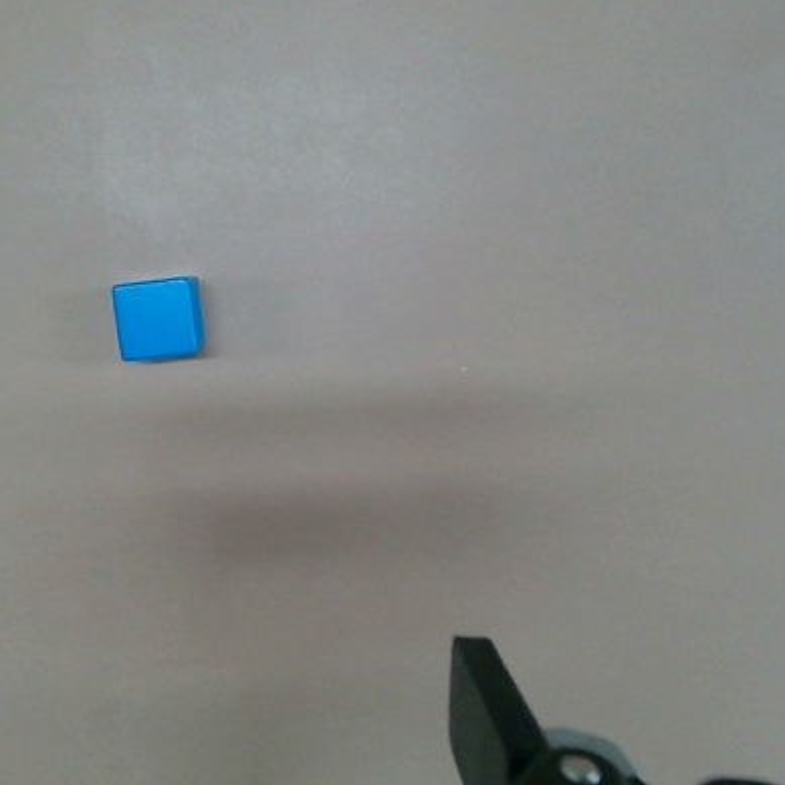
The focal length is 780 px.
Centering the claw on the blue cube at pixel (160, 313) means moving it 2.5 inches to the left and 2.2 inches up.
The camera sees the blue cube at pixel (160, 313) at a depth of 19.7 inches.
